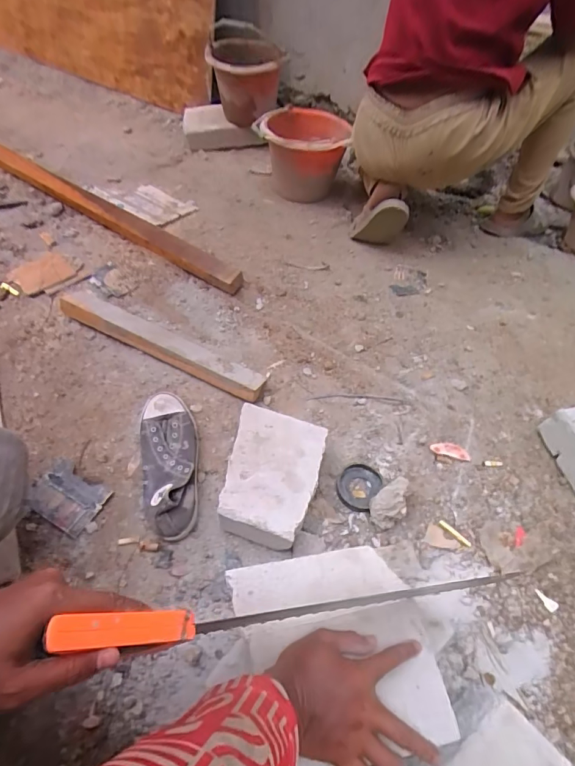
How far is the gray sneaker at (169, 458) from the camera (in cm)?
71.0
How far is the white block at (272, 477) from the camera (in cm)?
69.1
